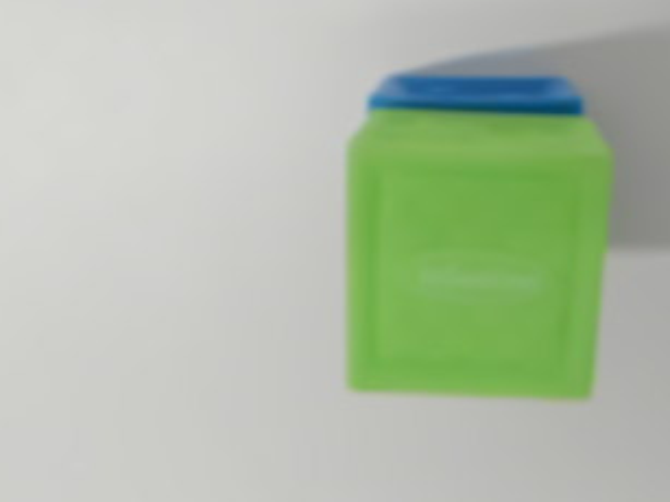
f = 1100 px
Operator: Which object, the spot at (533,142) or the spot at (3,228), has more distance to the camera? Use a full sentence.
Robot: Of the spot at (533,142) and the spot at (3,228), the camera is farther from the spot at (3,228).
Operator: Which object, the spot at (500,73) or the spot at (25,476), has more distance to the camera? Use a full sentence.
Robot: Of the spot at (500,73) and the spot at (25,476), the camera is farther from the spot at (25,476).
Operator: Which object, the spot at (186,273) or the spot at (415,208), has more distance to the camera? Use a full sentence.
Robot: Of the spot at (186,273) and the spot at (415,208), the camera is farther from the spot at (186,273).
